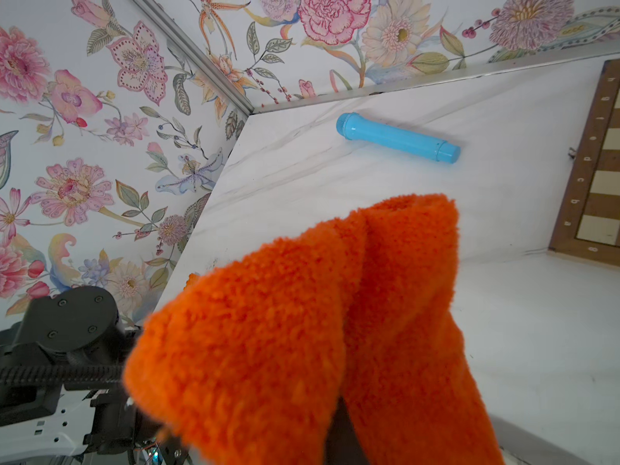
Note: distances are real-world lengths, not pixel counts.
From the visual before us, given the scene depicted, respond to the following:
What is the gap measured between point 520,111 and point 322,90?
0.439 m

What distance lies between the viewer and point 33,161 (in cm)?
54.0

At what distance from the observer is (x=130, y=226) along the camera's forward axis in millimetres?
707

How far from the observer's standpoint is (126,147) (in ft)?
2.175

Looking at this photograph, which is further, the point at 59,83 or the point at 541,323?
the point at 59,83

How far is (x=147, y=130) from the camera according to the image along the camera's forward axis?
0.691 metres

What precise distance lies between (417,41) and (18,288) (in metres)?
0.975

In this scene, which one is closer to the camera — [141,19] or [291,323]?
[291,323]

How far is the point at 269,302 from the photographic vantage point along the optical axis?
61 mm

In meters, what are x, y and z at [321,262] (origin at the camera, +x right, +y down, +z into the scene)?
(0.003, 0.007, 0.069)

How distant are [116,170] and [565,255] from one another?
0.887 meters

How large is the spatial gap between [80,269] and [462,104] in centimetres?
91.3

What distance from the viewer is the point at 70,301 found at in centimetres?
23.4

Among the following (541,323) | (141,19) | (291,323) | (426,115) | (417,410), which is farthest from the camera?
(141,19)

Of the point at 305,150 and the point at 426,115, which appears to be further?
the point at 305,150

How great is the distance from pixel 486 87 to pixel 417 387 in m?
0.481

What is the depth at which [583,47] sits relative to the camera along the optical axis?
0.375 meters

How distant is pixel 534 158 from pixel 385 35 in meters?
0.324

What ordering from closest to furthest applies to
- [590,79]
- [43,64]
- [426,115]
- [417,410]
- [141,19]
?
1. [417,410]
2. [590,79]
3. [426,115]
4. [43,64]
5. [141,19]

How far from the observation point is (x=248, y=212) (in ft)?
2.124

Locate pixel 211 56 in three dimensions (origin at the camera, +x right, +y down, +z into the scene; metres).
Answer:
(-0.288, -0.478, 0.725)

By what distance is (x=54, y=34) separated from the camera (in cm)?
52.1

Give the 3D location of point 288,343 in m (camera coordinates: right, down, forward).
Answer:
(-0.005, 0.024, 0.060)
